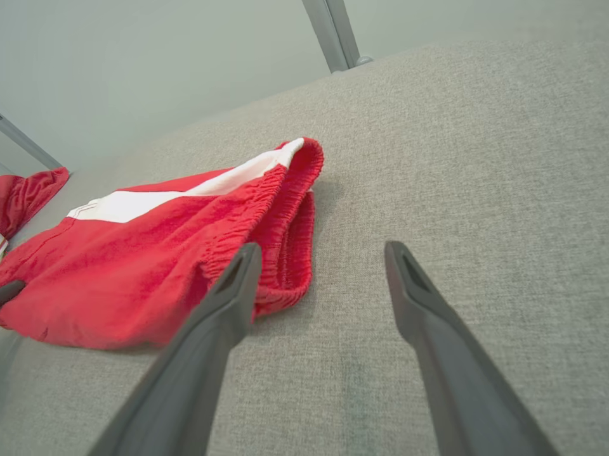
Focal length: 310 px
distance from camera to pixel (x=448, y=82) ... 24 cm
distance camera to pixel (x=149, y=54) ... 67 cm
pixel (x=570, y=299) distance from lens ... 12 cm
